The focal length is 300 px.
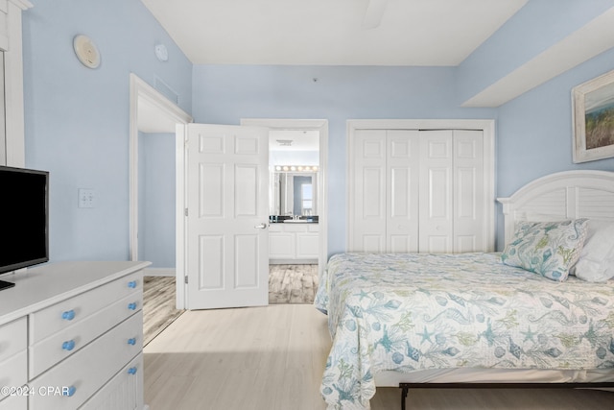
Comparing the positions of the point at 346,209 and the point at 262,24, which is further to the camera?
the point at 346,209

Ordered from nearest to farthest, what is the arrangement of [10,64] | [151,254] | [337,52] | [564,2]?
[10,64] < [564,2] < [337,52] < [151,254]

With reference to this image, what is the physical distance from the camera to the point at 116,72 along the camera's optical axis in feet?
6.83

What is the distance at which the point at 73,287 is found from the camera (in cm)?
110

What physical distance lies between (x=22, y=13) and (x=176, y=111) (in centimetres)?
157

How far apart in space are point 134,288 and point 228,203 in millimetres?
1844

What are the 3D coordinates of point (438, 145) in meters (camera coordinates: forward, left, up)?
(3.52, -1.56, 0.70)

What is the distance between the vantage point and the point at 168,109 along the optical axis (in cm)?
282

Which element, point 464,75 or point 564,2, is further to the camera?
point 464,75

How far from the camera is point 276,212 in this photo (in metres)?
6.47

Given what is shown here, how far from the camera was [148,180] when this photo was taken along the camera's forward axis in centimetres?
480

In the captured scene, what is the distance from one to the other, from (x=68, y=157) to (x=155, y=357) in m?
1.56

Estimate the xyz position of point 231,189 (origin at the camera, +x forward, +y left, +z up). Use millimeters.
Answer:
(3295, 834, 170)

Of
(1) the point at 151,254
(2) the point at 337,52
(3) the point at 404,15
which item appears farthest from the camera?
(1) the point at 151,254

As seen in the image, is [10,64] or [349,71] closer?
[10,64]

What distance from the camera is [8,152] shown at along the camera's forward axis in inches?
51.8

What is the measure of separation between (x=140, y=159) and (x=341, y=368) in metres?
4.48

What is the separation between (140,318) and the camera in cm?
156

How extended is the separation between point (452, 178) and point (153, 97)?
324cm

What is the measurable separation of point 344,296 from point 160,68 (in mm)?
2559

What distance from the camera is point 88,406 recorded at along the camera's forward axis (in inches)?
45.8

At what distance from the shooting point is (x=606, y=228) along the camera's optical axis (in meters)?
1.93

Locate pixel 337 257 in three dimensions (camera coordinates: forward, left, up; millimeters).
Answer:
(3000, -305, -532)
